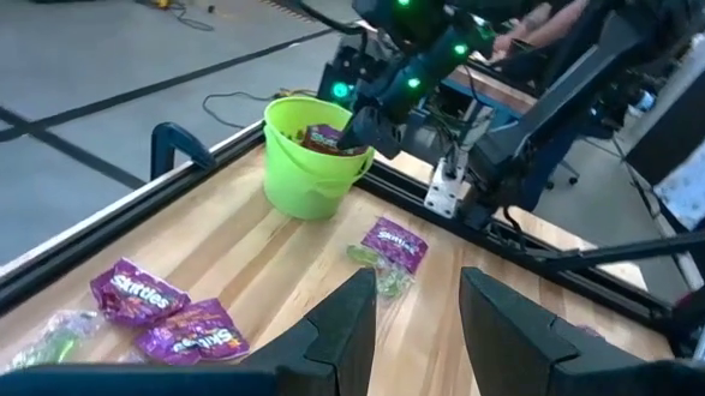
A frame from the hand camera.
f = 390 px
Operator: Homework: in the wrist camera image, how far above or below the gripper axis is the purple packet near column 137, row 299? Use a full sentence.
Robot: The tool-frame vertical offset from the gripper line to the purple packet near column 137, row 299 comes out to 136 millimeters down.
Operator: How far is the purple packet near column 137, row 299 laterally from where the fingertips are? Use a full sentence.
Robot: To line the gripper up with the purple packet near column 137, row 299, it needs to move 242 millimeters left.
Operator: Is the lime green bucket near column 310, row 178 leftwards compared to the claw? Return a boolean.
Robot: true
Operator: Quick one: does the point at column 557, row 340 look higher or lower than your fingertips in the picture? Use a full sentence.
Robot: The point at column 557, row 340 is lower in the picture.
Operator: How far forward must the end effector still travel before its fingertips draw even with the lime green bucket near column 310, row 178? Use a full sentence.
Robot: Measured along the approach axis, the fingertips are short of the lime green bucket near column 310, row 178 by 367 millimeters.
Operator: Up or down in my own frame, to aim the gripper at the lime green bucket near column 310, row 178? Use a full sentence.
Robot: In the tool frame, the vertical direction toward the lime green bucket near column 310, row 178 is down.
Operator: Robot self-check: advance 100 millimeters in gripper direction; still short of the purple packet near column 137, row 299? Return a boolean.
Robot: true
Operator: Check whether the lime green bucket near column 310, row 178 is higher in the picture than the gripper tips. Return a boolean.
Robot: True.
